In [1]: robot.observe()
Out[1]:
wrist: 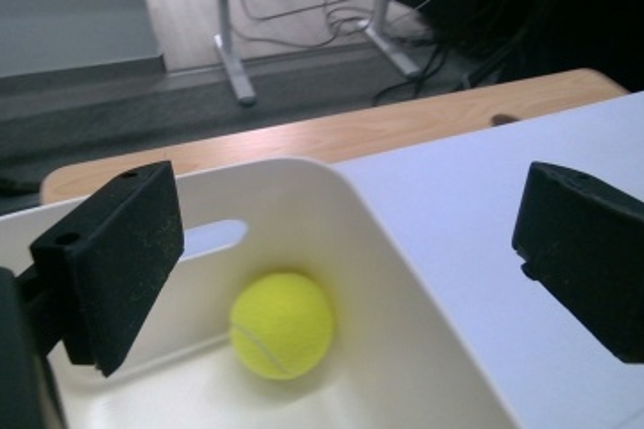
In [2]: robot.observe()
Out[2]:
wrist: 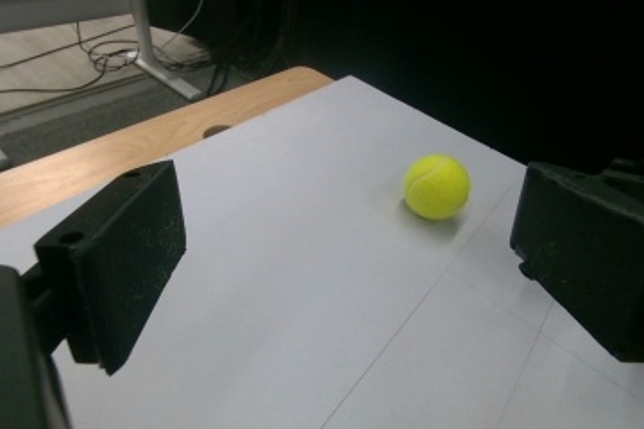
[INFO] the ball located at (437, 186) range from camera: 37.2 cm.
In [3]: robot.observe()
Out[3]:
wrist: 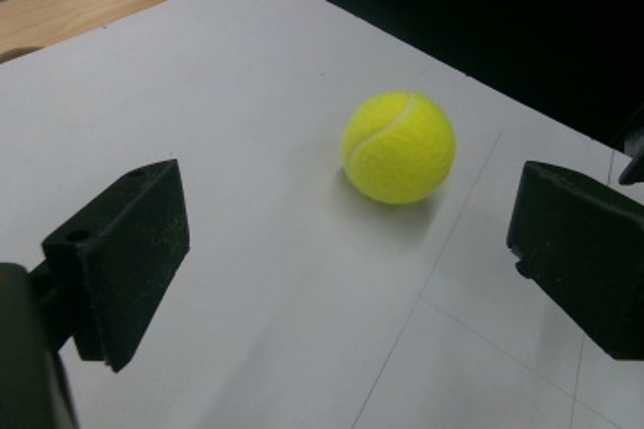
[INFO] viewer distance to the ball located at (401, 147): 20.3 cm.
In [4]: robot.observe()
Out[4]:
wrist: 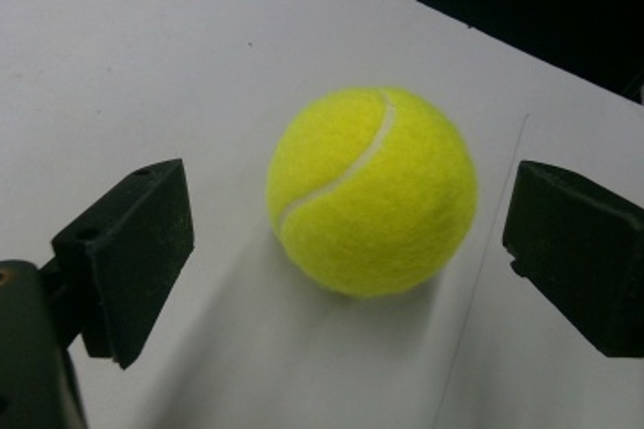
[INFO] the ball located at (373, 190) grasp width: 6.1 cm.
